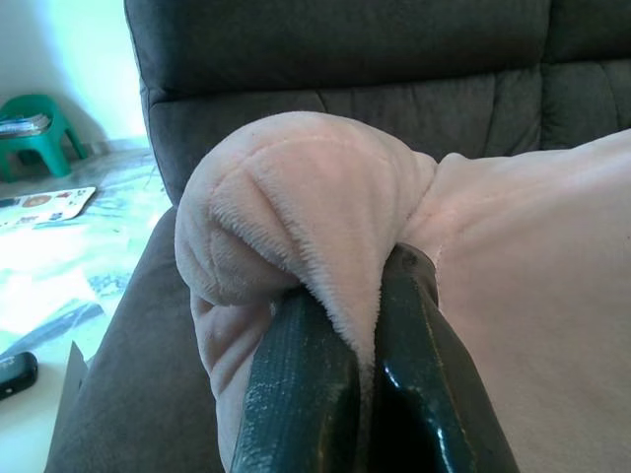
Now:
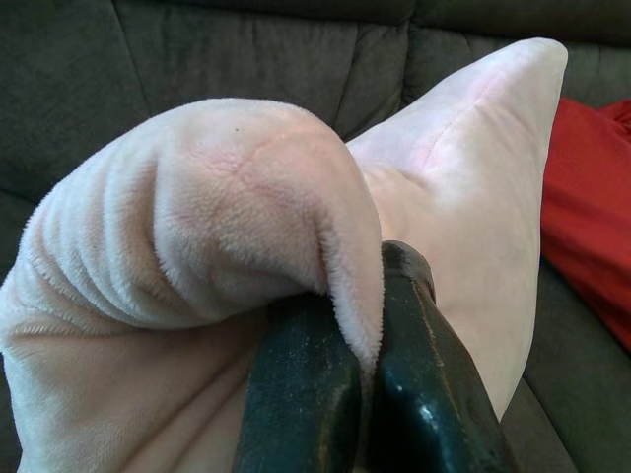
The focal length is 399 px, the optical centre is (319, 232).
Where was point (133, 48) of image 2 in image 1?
hidden
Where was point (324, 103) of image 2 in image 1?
[474, 140]
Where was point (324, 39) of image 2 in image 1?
[468, 90]
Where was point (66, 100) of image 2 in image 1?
hidden
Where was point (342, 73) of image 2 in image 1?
[486, 113]
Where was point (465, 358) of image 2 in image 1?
on the gripper
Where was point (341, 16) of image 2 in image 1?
[480, 70]
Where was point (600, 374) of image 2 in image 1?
out of view
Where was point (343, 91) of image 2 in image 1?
[489, 127]
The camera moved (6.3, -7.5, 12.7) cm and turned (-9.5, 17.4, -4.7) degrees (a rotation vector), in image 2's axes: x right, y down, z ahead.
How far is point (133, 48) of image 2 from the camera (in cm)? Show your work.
In image 1: hidden, so can't triangulate
Estimated depth ≈ 43.4 cm
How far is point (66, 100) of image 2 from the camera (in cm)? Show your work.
In image 1: hidden, so can't triangulate
Estimated depth ≈ 41.4 cm
